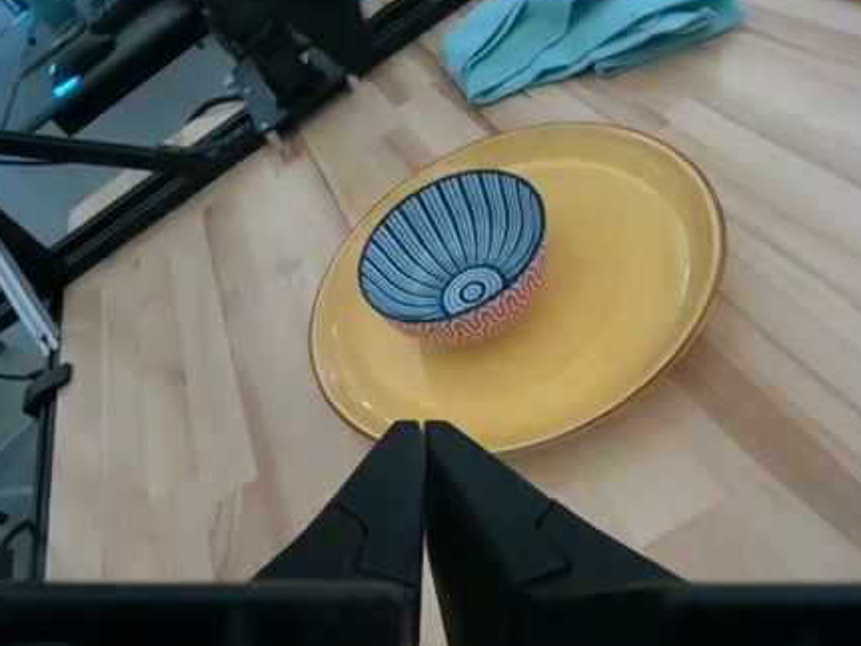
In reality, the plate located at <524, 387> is 26 cm wide.
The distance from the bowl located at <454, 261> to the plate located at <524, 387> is 10 cm.
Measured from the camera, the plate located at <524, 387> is 37 cm away.
